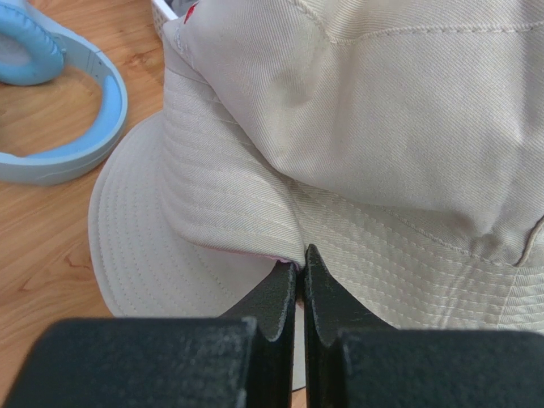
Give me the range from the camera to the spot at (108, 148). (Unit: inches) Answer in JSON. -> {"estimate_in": 15.9}
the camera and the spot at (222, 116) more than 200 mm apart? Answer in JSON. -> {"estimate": false}
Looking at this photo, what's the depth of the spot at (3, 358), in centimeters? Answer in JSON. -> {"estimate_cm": 31.1}
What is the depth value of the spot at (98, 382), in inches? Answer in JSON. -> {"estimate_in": 1.2}
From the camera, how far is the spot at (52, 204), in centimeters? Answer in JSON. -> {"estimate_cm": 38.5}
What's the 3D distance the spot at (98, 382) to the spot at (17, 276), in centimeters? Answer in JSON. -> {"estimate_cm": 38.0}
